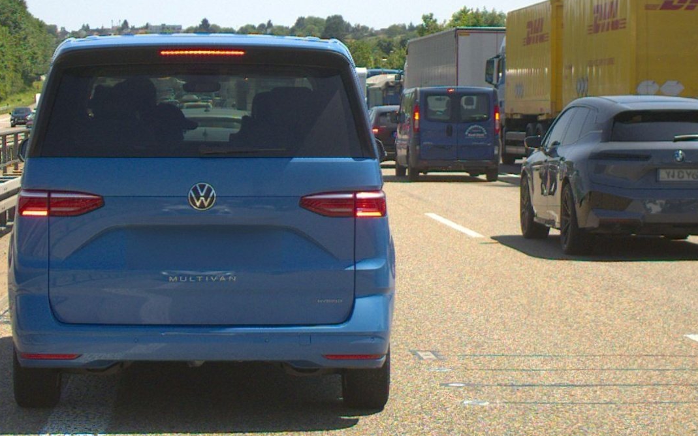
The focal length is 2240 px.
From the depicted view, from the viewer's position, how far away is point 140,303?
34.0 ft

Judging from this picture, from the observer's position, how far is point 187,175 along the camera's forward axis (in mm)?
10346

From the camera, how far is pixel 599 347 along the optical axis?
577 inches

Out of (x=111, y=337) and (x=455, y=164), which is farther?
(x=455, y=164)

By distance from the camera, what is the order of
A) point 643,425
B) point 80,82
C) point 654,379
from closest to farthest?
point 80,82 → point 643,425 → point 654,379

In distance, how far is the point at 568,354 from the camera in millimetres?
14341

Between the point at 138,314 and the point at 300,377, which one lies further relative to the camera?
the point at 300,377

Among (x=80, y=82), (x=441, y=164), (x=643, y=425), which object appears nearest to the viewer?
(x=80, y=82)

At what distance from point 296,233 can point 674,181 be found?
499 inches

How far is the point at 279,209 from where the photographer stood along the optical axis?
10391mm

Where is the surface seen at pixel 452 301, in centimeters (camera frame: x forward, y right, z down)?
(1808, 82, 67)

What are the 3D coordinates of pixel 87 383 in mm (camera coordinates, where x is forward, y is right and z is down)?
(11307, -1322, 833)

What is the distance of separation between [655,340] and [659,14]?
27503 mm

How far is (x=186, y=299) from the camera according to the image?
1034 centimetres

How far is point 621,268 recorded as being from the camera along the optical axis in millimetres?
22101

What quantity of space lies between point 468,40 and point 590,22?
21.2 metres

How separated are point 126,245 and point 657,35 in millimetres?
32672

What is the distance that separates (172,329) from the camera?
408 inches

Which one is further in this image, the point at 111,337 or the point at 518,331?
the point at 518,331

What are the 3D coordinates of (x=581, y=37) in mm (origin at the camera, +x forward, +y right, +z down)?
(51042, 5277, -4072)

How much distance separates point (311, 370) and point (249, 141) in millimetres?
1126

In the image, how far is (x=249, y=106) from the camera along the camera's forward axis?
33.9ft

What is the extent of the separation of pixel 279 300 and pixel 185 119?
113 cm
